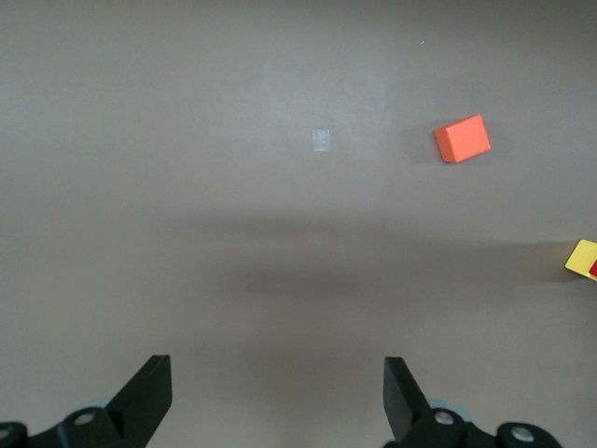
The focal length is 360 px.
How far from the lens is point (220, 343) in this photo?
0.593m

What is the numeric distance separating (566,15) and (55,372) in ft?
3.120

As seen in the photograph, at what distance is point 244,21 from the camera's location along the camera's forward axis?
0.495 metres

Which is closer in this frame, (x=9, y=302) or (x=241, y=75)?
(x=241, y=75)

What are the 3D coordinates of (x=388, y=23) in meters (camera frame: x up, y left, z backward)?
(0.281, -0.120, -0.494)

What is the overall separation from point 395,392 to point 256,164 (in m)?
0.441

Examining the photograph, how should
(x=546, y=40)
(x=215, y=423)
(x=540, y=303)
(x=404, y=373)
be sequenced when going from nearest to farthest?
(x=404, y=373) → (x=546, y=40) → (x=540, y=303) → (x=215, y=423)

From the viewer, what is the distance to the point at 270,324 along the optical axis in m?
0.585

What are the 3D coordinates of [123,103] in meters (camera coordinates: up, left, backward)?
(0.180, 0.257, -0.518)

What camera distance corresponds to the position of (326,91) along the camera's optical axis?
512mm

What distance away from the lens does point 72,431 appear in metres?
0.098

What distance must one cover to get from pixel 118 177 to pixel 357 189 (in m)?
0.360

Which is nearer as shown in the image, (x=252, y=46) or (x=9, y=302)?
(x=252, y=46)

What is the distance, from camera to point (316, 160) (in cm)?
53.2

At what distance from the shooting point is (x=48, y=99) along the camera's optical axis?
1.699 ft

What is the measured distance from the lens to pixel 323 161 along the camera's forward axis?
0.532 meters

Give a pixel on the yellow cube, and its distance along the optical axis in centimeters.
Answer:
[581,259], 53.9 centimeters

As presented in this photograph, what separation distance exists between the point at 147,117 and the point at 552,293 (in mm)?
678
